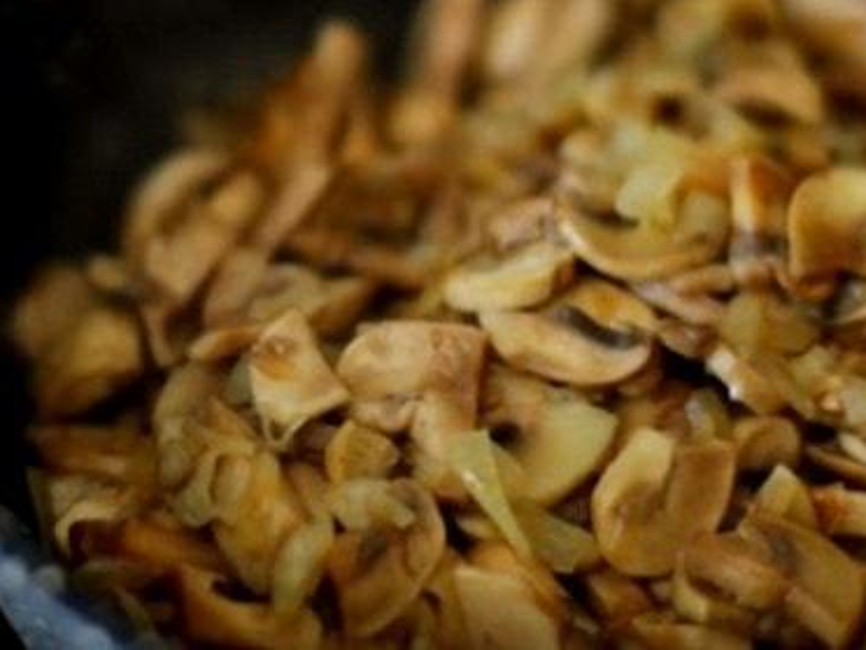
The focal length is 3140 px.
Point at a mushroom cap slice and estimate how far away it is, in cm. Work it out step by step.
Pixel: (578, 336)
Edge pixels: (490, 338), (655, 331)
Size in pixels = sqrt((655 - 490)^2 + (338 - 331)^2) = 165 px
True size: about 2.4 cm
Depth = focal length * true size / size in pixels = 3140 * 2.4 / 165 = 45.7 cm
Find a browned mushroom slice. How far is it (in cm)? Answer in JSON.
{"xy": [443, 45], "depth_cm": 55.7}
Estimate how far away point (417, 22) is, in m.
0.574
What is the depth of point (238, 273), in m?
0.490
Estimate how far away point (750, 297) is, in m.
0.458
